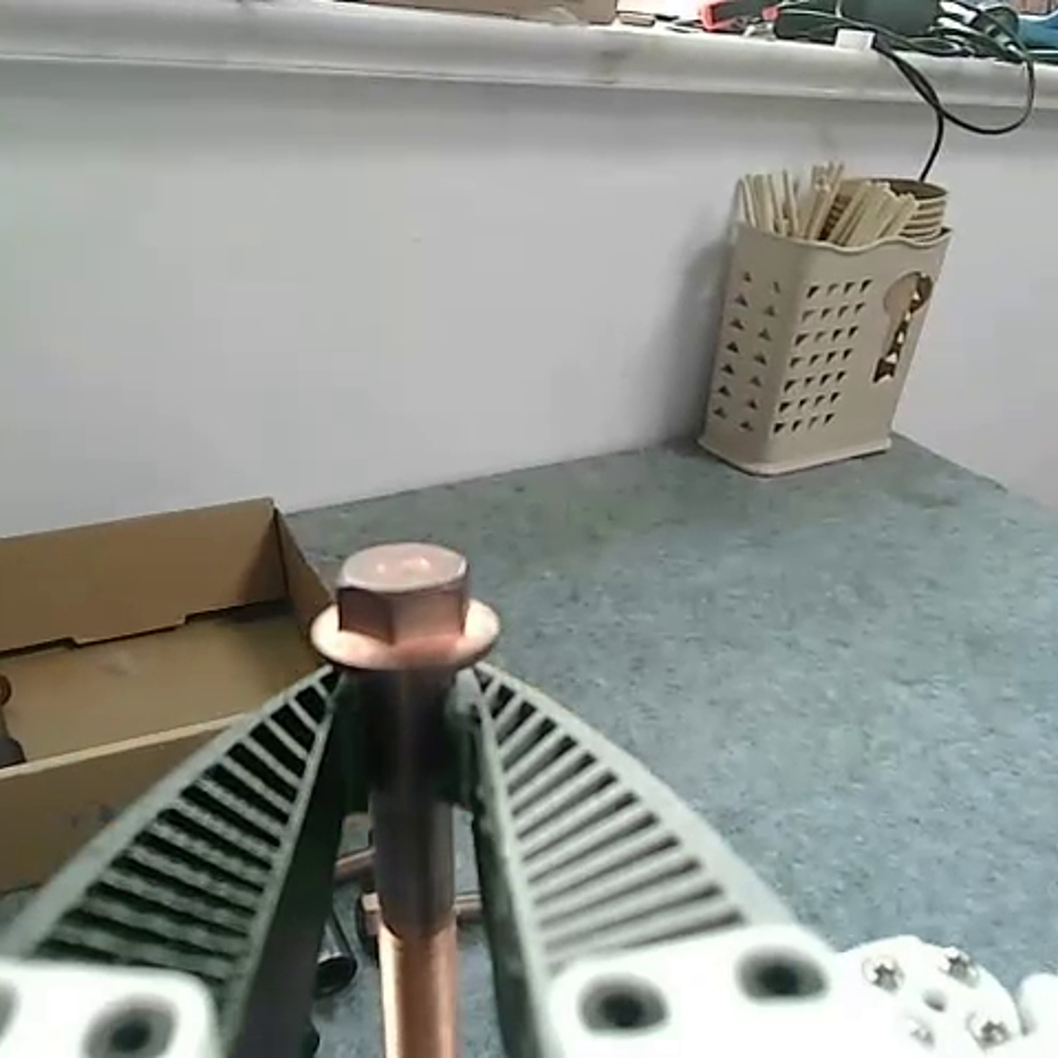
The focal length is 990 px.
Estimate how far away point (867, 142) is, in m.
0.689
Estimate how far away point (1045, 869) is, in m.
0.382
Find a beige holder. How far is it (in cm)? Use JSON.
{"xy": [821, 331], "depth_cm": 64.2}
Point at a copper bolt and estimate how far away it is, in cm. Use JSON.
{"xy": [404, 629], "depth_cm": 11.7}
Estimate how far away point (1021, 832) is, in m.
0.399
